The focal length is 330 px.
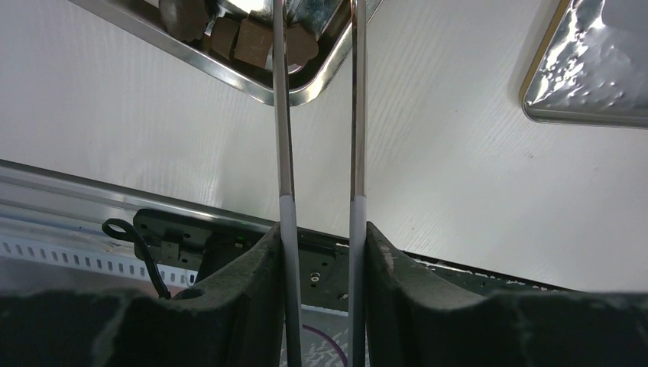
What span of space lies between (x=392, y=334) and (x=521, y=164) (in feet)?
0.870

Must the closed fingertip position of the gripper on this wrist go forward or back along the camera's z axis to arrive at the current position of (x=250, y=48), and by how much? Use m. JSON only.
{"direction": "forward", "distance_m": 0.054}

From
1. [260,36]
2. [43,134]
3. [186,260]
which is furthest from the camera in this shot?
[186,260]

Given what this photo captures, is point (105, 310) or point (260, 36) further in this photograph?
point (260, 36)

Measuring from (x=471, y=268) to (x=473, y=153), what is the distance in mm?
162

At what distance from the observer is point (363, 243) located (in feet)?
0.391

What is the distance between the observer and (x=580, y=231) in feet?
1.099

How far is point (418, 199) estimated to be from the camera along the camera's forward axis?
12.09 inches

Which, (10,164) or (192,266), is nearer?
(10,164)

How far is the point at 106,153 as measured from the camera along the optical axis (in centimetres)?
27.3

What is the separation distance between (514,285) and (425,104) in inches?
10.86

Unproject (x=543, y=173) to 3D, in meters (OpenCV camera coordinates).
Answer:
(0.189, -0.010, 0.289)

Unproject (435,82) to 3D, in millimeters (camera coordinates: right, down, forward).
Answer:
(77, -73, 237)

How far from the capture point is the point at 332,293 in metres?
0.383

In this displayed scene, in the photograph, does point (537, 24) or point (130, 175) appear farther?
point (130, 175)

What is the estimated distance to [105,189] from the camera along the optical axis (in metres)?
0.295

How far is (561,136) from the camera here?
0.265 metres

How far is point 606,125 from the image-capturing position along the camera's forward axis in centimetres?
25.0

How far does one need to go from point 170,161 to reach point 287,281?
208 millimetres

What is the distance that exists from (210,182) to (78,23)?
14.3cm

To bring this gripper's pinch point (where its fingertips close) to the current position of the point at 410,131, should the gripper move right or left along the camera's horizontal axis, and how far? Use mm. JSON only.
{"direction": "right", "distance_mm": 66}

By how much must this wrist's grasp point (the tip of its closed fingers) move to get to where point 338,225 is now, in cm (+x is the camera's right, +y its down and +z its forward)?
(1.1, 2.2, 18.0)

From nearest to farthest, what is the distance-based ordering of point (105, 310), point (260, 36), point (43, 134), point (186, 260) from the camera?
point (105, 310) → point (260, 36) → point (43, 134) → point (186, 260)

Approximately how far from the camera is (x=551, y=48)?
0.719ft

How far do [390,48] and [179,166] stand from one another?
19.5cm

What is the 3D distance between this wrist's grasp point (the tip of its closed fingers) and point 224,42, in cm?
13.2

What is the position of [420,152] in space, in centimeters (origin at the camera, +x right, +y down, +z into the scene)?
(7.6, -2.7, 27.4)
